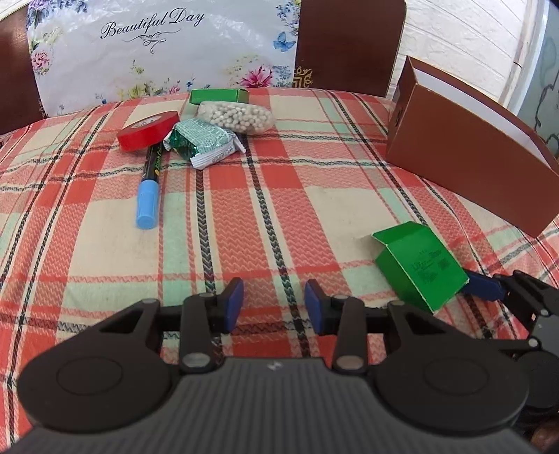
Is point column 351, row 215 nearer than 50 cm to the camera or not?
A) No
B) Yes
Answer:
B
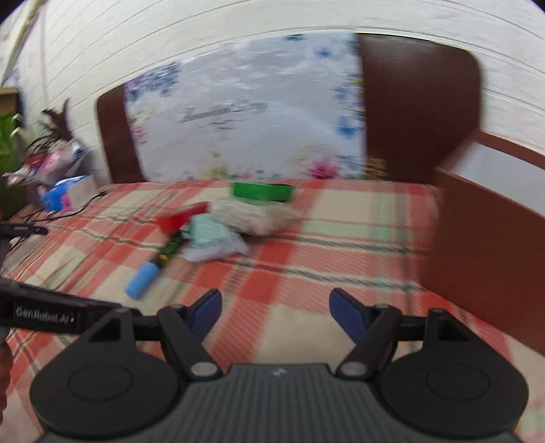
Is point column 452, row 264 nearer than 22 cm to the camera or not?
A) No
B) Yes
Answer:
B
